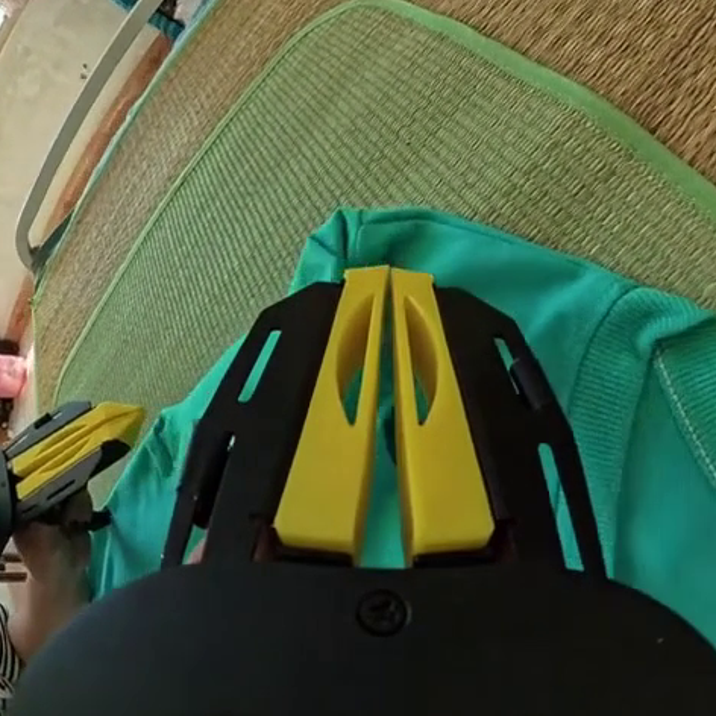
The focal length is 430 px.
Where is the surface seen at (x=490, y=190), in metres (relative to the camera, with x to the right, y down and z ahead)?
(0.070, -0.088, 0.208)

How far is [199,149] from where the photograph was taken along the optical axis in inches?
16.72

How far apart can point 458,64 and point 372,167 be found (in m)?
0.091

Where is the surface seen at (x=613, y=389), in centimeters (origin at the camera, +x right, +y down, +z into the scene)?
(10.5, 1.6, 15.9)

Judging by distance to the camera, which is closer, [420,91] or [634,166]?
[634,166]

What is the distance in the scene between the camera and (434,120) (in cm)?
23.8

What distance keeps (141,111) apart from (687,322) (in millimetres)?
780

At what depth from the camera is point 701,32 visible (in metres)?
0.132

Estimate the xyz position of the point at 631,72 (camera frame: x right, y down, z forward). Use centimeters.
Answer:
(14.3, -14.4, 16.0)

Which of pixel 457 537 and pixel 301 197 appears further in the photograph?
pixel 301 197

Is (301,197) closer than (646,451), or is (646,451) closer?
(646,451)

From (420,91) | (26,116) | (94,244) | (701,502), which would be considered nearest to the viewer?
(701,502)

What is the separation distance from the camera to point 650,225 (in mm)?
159

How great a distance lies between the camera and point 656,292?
14.4cm

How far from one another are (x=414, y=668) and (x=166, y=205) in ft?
1.680

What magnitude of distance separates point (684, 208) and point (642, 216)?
0.068ft

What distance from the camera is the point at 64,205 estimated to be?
100.12 inches

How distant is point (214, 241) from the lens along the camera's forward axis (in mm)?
376

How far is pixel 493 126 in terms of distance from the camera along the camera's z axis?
212 mm

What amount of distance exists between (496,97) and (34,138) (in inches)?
126.08

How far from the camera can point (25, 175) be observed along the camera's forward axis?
2.281 m

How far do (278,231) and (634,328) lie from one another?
0.848 feet

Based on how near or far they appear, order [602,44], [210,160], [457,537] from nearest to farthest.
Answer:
1. [457,537]
2. [602,44]
3. [210,160]
